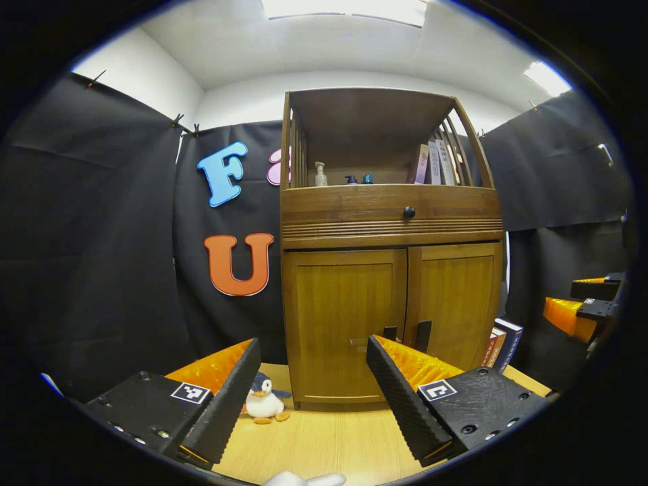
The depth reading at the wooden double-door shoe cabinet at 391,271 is 42.8 cm.
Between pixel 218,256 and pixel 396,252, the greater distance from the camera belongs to pixel 218,256.
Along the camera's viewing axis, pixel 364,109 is 58.5 cm out.
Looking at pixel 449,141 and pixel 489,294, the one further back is pixel 449,141.
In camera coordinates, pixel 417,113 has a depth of 56.9 cm.
